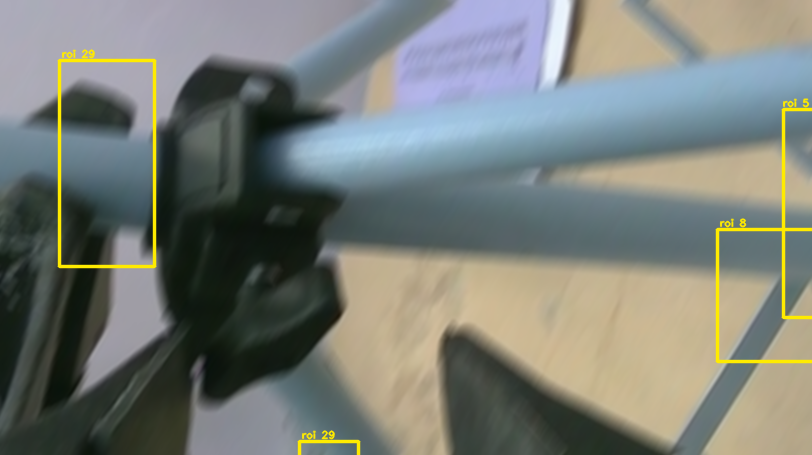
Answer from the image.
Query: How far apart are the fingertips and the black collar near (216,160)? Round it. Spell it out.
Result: Four centimetres.
